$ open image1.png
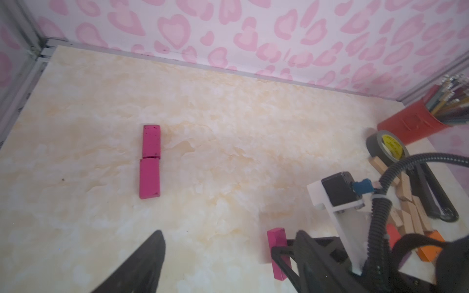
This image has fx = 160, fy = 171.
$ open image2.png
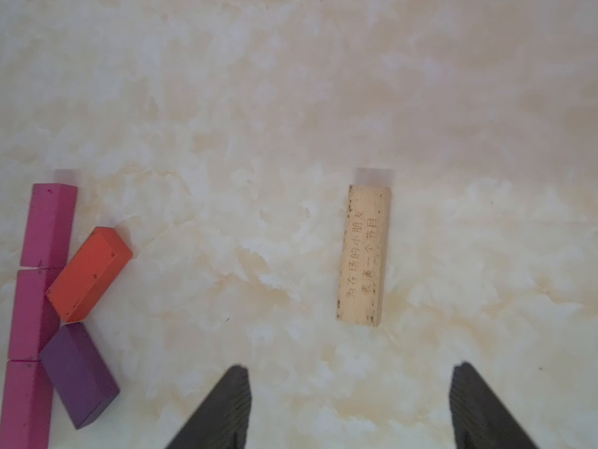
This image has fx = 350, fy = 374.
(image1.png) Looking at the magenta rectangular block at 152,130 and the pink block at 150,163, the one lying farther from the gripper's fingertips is the magenta rectangular block.
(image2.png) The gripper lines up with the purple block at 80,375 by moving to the left.
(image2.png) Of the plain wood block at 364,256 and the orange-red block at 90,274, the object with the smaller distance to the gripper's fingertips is the plain wood block.
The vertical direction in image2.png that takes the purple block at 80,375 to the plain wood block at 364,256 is up.
